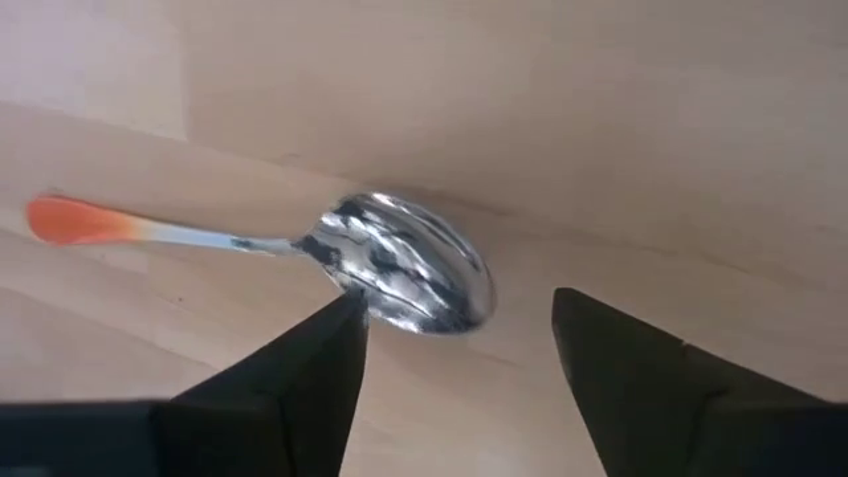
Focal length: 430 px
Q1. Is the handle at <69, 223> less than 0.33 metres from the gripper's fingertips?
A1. yes

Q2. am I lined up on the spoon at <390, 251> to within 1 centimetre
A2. no

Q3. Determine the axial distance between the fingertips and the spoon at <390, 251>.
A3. 11 millimetres

